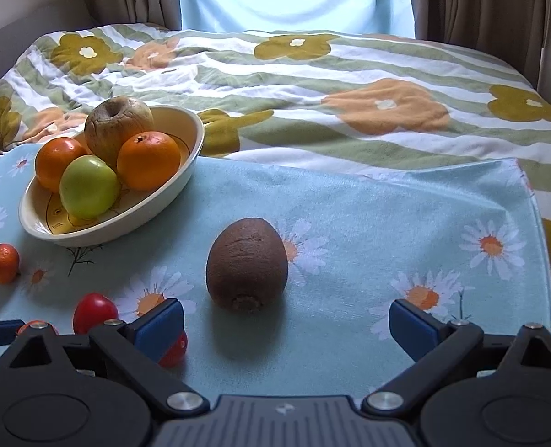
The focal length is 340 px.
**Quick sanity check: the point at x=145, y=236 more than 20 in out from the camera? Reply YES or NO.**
NO

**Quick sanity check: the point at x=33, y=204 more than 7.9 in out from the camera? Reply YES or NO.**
YES

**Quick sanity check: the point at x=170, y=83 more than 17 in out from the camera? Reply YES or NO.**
YES

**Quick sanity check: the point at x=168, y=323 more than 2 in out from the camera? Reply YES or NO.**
YES

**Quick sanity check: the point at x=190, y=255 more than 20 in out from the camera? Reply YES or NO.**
NO

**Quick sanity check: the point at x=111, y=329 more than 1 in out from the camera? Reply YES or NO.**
YES

